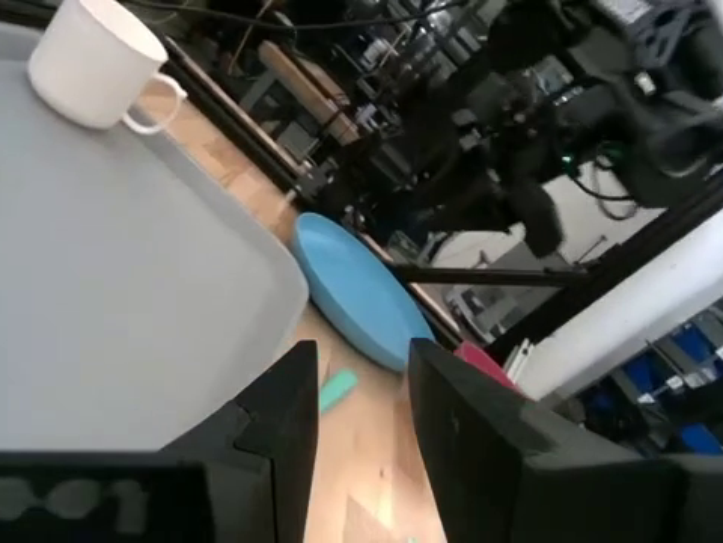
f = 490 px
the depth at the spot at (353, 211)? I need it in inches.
30.4 inches.
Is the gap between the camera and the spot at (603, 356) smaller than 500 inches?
Yep.
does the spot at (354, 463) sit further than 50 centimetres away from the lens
Nope.
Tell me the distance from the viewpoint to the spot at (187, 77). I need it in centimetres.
76.1 centimetres.
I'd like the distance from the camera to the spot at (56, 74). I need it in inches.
15.2 inches.
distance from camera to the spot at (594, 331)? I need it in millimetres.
5024 millimetres.
